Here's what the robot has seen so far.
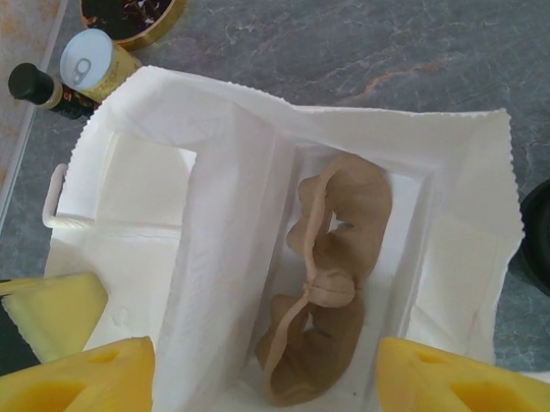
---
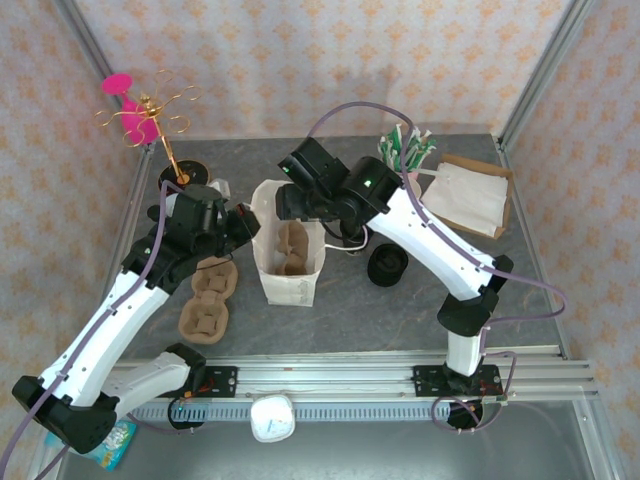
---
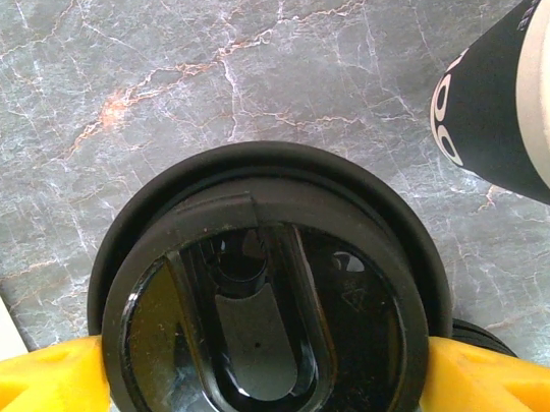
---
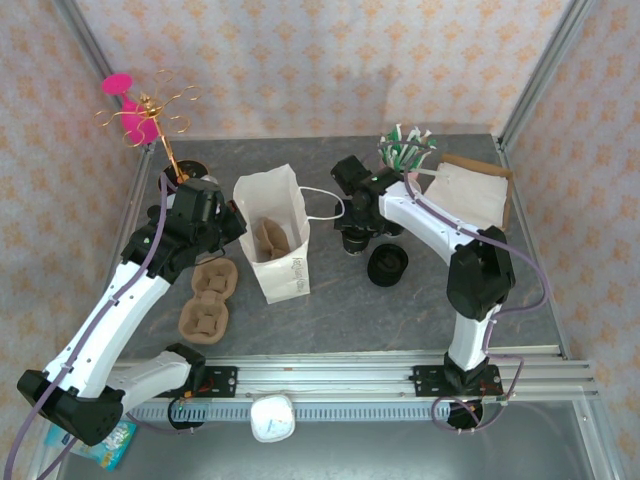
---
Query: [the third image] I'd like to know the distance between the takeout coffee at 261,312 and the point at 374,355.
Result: 0.026 meters
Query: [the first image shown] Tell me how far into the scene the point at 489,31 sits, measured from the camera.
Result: 0.393 meters
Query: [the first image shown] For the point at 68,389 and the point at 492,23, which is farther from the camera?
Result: The point at 492,23
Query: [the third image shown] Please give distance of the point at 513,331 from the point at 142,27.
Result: 0.244 meters
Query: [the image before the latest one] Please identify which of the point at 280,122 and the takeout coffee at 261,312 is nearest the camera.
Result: The takeout coffee at 261,312
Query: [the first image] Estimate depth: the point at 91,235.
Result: 0.154 meters
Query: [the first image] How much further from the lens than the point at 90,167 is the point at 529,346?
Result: 0.191 meters
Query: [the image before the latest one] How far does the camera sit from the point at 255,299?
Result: 0.082 meters
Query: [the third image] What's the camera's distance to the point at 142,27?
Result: 0.194 meters
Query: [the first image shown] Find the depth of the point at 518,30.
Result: 0.385 meters
